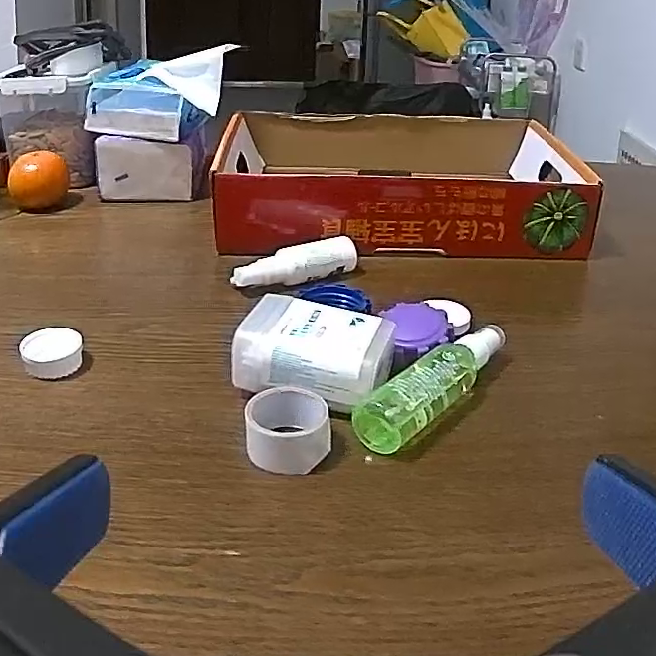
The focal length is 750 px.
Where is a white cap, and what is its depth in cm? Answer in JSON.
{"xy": [52, 353], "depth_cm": 44.4}
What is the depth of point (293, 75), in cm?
496.8
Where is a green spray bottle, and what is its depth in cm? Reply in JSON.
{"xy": [423, 390], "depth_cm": 40.5}
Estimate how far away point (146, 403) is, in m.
0.430
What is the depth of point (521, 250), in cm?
63.5
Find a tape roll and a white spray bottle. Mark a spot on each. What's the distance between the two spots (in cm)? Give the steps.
Tape roll: at (286, 432), depth ≈ 37.2 cm
White spray bottle: at (300, 262), depth ≈ 56.6 cm
Offset in the image plane ≈ 9.0 cm
Depth offset = 56.6 - 37.2 = 19.4 cm
Straight-line distance = √(offset in the image plane² + depth offset²) = √(9.0² + 19.4²) = 21.4 cm
